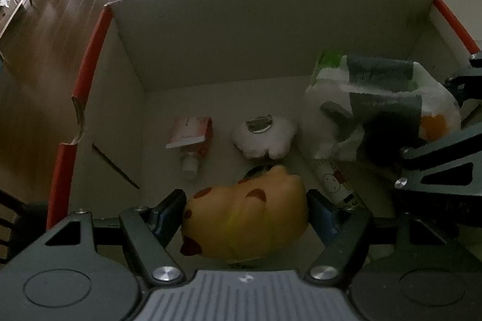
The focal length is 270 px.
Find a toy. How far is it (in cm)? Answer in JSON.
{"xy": [269, 135], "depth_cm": 19.0}
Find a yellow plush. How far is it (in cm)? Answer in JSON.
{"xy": [251, 219], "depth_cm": 12.6}
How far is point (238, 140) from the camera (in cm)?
19.9
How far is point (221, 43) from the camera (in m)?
0.21
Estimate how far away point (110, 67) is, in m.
0.17
